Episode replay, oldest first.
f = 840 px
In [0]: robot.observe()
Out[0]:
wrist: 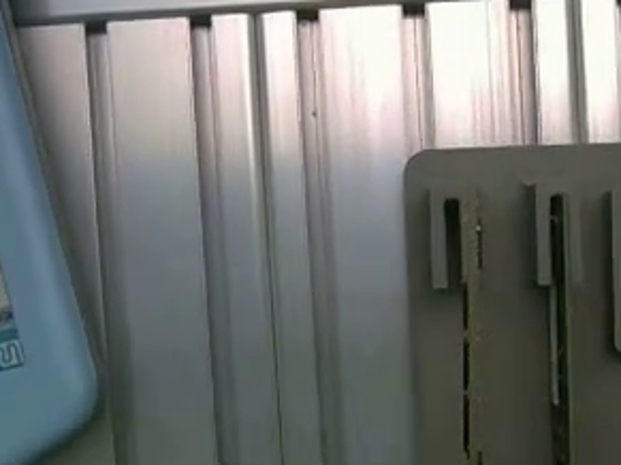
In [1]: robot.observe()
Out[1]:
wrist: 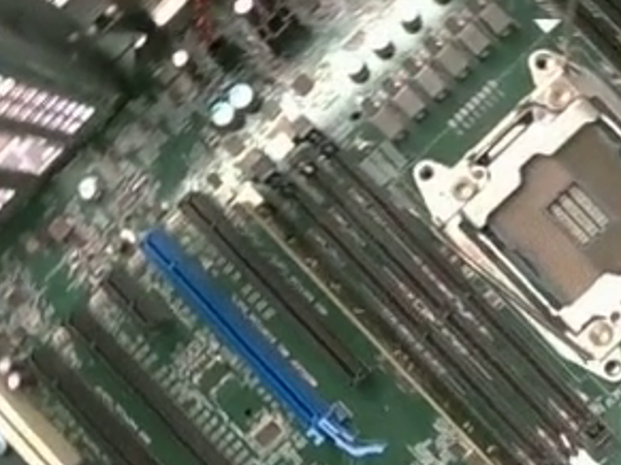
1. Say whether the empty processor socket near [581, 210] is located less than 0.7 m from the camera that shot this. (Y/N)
Y
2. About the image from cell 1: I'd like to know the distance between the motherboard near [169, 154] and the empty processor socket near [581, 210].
I'd say 0.150 m.
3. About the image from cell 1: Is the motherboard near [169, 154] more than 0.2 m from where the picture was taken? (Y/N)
Y
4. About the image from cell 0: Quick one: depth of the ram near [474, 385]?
0.302 m from the camera.
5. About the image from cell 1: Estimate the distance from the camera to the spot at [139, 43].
The depth is 0.308 m.
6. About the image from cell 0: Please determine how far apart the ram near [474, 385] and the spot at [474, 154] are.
It comes to 0.085 m.
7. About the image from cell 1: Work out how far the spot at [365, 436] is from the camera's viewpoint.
Roughly 0.301 m from the viewpoint.
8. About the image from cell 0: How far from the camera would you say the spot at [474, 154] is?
0.305 m.
